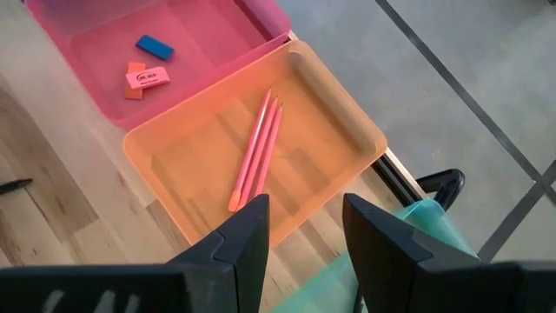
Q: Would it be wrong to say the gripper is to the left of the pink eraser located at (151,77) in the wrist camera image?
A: yes
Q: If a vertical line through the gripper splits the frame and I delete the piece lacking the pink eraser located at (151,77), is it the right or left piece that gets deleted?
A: right
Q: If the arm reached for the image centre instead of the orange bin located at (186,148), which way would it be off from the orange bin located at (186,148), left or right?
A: right
